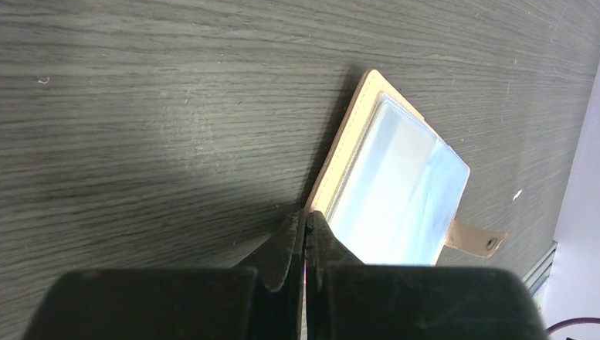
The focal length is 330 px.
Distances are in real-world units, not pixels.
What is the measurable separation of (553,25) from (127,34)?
402 millimetres

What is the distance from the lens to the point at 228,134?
0.121 metres

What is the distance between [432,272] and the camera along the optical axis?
0.111ft

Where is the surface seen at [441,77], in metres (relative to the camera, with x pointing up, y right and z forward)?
(0.058, 0.089, 0.209)

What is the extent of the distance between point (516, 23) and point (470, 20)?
8.4cm

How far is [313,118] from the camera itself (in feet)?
0.480

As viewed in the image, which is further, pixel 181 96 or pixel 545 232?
pixel 545 232

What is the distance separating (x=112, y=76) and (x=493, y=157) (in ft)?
1.000

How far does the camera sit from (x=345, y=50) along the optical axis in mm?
150

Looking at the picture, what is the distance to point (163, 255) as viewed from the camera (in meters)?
0.114

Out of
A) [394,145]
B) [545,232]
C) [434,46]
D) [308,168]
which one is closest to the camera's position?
[308,168]

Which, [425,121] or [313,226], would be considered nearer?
[313,226]

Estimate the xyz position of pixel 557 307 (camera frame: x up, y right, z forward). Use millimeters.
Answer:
(-269, 505, 630)

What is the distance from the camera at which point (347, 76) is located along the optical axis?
0.154 m

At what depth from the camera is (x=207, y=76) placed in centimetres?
11.2

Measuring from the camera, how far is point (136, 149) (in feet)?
0.335

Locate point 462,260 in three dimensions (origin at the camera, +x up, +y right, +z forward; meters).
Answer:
(-0.084, 0.150, 0.301)

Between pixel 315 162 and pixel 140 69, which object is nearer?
pixel 140 69

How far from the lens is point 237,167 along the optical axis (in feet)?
0.414

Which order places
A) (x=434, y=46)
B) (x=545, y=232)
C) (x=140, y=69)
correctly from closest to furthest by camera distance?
(x=140, y=69)
(x=434, y=46)
(x=545, y=232)

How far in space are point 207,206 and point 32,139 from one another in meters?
0.054

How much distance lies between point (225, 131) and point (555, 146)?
501 mm

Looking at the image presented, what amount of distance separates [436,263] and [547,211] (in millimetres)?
368
